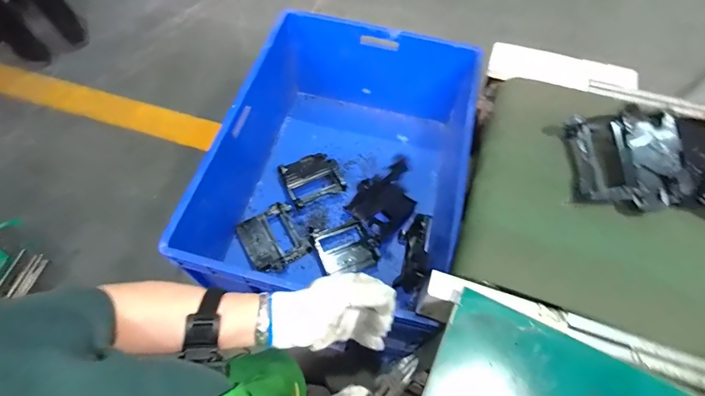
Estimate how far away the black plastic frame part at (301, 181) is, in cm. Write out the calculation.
Edges: (283, 188), (339, 167)
True span ≈ 19.1 cm
Span in pixels = sqrt((339 - 283)^2 + (188 - 167)^2) = 60 px
Focal length ≈ 390 px
Depth = focal length * true span / span in pixels = 390 * 19.1 / 60 = 124.2 cm
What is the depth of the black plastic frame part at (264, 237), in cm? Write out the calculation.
Edges: (253, 216), (282, 270)
True span ≈ 18.1 cm
Span in pixels = sqrt((282 - 253)^2 + (270 - 216)^2) = 61 px
Depth = focal length * true span / span in pixels = 390 * 18.1 / 61 = 115.7 cm
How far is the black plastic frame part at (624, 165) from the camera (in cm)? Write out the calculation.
Edges: (574, 174), (704, 174)
True span ≈ 23.5 cm
Span in pixels = 704 - 574 = 130 px
Depth = focal length * true span / span in pixels = 390 * 23.5 / 130 = 70.5 cm
